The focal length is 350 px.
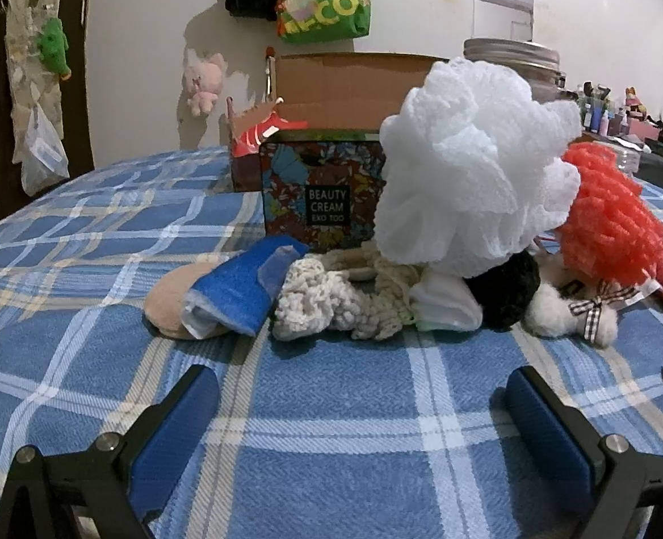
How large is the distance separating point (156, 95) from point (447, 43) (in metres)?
1.243

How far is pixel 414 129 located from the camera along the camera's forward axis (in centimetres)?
10.6

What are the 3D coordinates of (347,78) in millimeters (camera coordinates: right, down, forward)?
(19, -279, 453)

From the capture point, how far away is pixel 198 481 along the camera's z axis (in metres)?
0.079

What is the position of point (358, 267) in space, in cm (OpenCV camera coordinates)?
(1.3, -0.1, 16.6)

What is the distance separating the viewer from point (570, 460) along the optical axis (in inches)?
2.31

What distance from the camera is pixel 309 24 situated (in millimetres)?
983

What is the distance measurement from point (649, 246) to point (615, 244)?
18mm

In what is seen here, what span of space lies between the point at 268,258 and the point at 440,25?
1.443 m

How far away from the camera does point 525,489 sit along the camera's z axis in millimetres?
71

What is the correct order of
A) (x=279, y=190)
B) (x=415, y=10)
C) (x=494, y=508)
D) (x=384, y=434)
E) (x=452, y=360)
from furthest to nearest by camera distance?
(x=415, y=10)
(x=279, y=190)
(x=452, y=360)
(x=384, y=434)
(x=494, y=508)

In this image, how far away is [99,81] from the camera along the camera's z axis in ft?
3.896

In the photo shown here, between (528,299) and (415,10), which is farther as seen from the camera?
(415,10)

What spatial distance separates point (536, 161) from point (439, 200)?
35 millimetres

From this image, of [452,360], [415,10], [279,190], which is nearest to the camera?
[452,360]

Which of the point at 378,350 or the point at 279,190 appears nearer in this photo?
the point at 378,350

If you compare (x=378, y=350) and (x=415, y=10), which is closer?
(x=378, y=350)

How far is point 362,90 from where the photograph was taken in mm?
462

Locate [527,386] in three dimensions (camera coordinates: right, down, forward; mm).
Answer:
(58, 35, 87)

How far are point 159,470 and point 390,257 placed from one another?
0.099m

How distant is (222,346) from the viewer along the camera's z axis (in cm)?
12.9

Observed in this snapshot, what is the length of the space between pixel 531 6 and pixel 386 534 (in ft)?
5.726

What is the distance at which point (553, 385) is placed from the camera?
10.4 cm
